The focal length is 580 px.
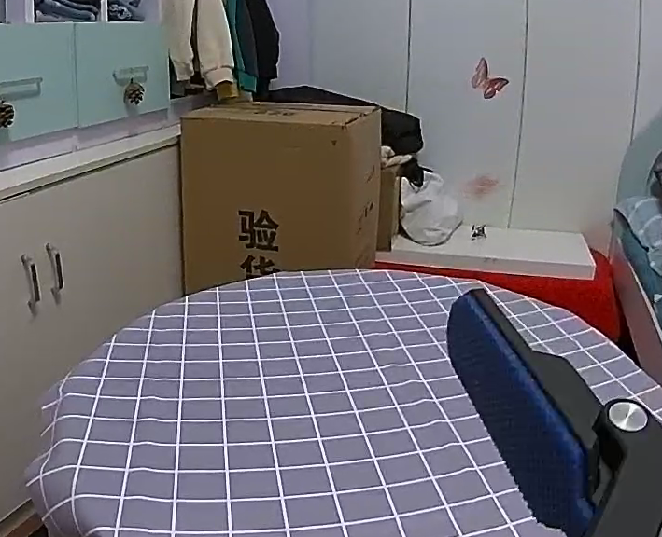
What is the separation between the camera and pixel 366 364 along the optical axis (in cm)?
59.0

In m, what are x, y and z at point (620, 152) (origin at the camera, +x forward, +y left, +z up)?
(1.749, -0.991, 0.328)

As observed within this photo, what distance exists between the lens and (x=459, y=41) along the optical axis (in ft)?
5.786

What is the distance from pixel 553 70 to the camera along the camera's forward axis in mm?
1714

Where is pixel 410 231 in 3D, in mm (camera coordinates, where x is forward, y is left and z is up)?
(1808, -250, 110)

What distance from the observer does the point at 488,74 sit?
1777mm

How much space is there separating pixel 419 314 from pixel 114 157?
0.805 m

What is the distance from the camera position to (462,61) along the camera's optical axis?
178.7 cm

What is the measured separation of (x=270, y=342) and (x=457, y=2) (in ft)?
4.960

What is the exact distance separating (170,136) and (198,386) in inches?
39.22

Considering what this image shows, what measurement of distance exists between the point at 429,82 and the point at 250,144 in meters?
0.803

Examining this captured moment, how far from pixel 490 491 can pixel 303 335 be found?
0.296 m

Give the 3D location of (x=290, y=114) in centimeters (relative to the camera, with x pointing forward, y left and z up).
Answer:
(137.9, 9.6, 37.9)

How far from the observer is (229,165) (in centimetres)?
136.1

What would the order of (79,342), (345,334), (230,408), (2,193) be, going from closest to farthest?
(230,408) < (345,334) < (2,193) < (79,342)

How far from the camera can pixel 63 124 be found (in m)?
1.119

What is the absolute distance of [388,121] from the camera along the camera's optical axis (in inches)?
69.84

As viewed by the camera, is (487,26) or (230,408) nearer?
(230,408)

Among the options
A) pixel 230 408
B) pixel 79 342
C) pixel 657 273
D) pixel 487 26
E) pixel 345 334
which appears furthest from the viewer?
pixel 487 26

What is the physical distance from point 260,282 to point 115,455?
37.1 cm

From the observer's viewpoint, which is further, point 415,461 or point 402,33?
point 402,33

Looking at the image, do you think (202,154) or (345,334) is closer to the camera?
(345,334)

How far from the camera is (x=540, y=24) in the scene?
1.671 meters
